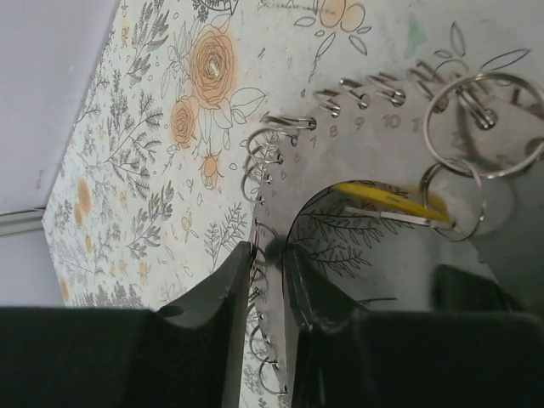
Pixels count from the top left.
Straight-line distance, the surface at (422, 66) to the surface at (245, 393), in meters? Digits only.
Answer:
0.196
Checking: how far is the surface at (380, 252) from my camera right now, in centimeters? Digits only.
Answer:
12.4
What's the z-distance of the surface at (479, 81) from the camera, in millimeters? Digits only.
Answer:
92
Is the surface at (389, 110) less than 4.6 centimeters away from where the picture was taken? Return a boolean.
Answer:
false
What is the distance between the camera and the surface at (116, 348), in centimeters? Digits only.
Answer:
3.1
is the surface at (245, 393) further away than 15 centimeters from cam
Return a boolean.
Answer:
true
